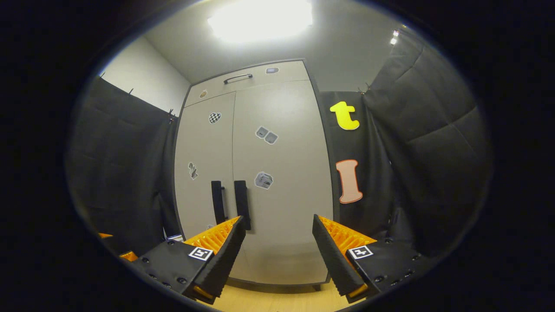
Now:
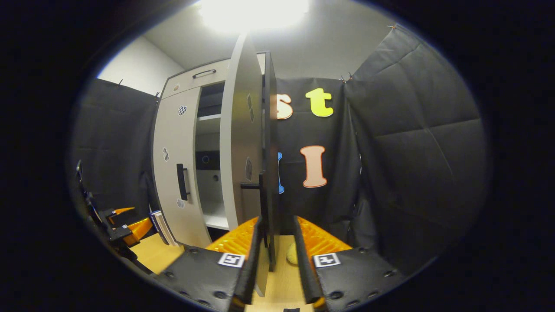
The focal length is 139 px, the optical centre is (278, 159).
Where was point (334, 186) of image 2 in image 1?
[369, 199]
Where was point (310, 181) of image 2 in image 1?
[347, 197]
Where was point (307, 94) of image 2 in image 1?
[331, 108]
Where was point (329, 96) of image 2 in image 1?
[353, 108]
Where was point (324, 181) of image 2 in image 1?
[360, 195]
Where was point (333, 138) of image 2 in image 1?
[363, 151]
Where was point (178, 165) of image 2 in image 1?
[214, 183]
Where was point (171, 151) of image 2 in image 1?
[198, 166]
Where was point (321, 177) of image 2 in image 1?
[357, 191]
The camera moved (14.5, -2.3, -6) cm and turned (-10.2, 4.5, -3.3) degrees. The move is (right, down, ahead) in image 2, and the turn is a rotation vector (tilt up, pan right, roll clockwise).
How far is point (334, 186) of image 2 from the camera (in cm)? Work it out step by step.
In image 1: (369, 199)
Lens distortion: too large to triangulate
Depth by eye ≈ 92.8 cm
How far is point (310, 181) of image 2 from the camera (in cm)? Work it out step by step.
In image 1: (347, 197)
Lens distortion: too large to triangulate
Depth by eye ≈ 93.3 cm
